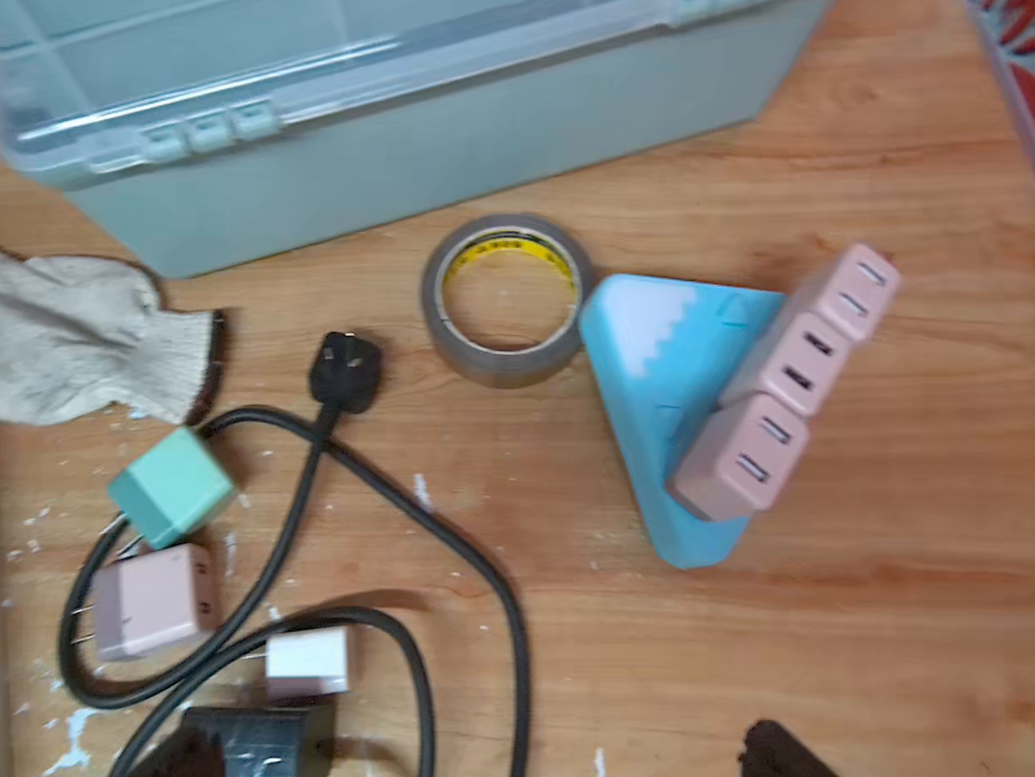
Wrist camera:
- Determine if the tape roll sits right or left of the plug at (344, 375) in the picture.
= right
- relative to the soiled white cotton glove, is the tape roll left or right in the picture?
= right
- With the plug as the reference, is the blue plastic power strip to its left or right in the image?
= right
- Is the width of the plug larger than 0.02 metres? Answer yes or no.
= yes
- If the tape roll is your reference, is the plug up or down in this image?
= down
